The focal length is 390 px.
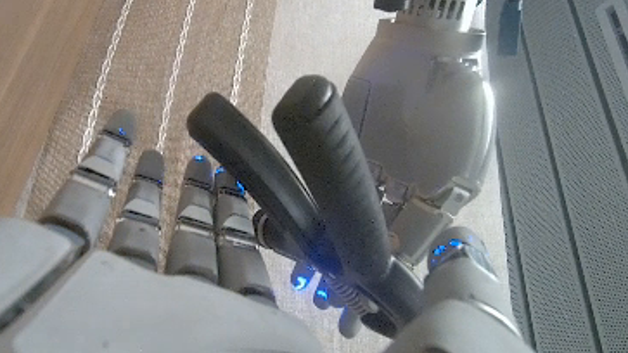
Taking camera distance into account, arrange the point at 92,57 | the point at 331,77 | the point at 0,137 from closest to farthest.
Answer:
1. the point at 0,137
2. the point at 92,57
3. the point at 331,77

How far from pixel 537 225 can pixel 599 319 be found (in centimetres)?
29.1

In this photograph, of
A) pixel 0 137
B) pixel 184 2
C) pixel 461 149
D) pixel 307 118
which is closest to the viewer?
pixel 307 118

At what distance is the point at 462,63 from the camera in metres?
0.24

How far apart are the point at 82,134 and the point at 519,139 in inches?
59.91

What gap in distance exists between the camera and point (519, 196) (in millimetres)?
1538

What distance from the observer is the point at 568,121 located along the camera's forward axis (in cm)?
150.0

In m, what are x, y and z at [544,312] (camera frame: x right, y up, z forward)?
(0.686, -0.391, 1.371)

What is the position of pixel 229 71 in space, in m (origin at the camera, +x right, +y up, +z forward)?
(-0.151, 0.168, 0.660)

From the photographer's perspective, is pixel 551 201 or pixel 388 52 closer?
pixel 388 52

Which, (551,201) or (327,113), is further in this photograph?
(551,201)

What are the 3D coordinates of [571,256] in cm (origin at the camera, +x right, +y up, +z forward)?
(75.9, -22.9, 137.4)

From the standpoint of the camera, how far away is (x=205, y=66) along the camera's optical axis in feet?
2.10

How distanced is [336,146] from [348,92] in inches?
6.43

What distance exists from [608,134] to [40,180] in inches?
61.37

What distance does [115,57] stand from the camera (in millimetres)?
572

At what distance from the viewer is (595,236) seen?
1359 mm

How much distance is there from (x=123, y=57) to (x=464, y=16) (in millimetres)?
519

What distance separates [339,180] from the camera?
140mm

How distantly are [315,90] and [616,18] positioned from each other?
1690 mm

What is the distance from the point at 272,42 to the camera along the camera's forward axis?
28.66 inches

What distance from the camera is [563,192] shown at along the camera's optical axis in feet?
4.77
